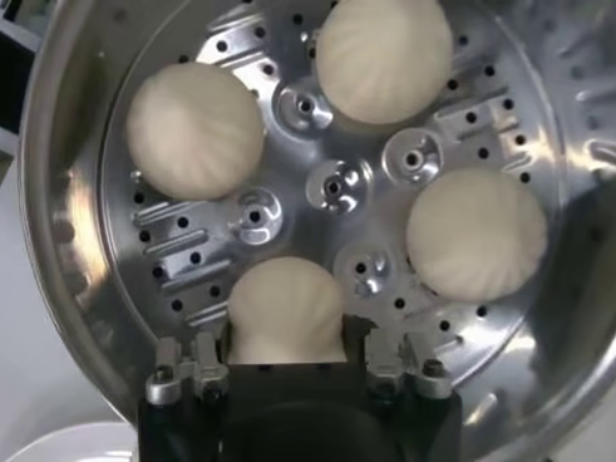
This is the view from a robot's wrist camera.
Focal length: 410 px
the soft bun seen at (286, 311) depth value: 225 millimeters
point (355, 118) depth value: 225 millimeters
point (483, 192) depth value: 223 millimeters
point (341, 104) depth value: 220 millimeters
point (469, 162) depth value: 249 millimeters
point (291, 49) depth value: 242 millimeters
